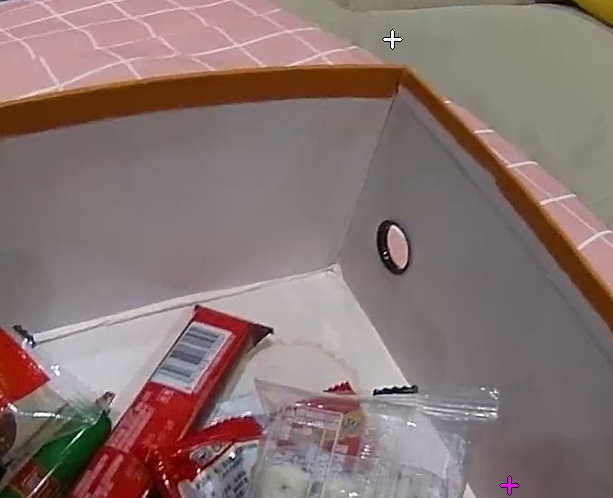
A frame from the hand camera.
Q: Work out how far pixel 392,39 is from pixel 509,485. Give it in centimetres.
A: That's roughly 44.3 cm.
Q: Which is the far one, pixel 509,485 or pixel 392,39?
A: It's pixel 392,39.
